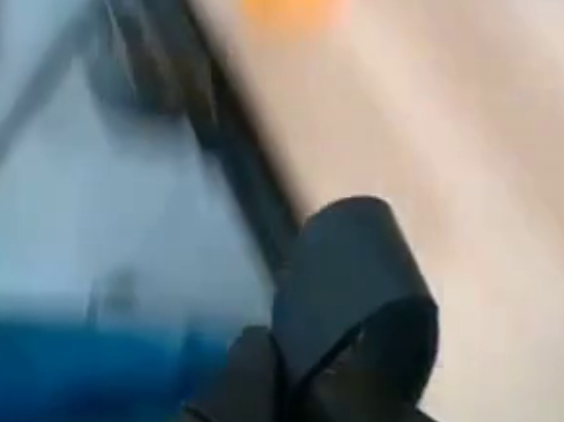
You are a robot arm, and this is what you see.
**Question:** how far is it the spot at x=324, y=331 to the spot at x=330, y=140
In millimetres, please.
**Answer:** The estimated distance from the spot at x=330, y=140 to the spot at x=324, y=331 is 166 mm.

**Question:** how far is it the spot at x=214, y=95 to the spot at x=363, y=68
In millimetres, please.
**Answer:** The estimated distance from the spot at x=363, y=68 to the spot at x=214, y=95 is 75 mm.

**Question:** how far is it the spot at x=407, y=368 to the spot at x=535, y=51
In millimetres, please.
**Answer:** The estimated distance from the spot at x=535, y=51 to the spot at x=407, y=368 is 147 mm.

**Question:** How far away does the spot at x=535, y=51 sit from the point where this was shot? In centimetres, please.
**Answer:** The spot at x=535, y=51 lies at roughly 20.5 cm from the camera.

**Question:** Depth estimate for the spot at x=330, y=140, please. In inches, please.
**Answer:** The camera sees the spot at x=330, y=140 at a depth of 9.8 in.

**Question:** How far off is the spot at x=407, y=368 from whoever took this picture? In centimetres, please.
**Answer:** The camera sees the spot at x=407, y=368 at a depth of 9.1 cm.

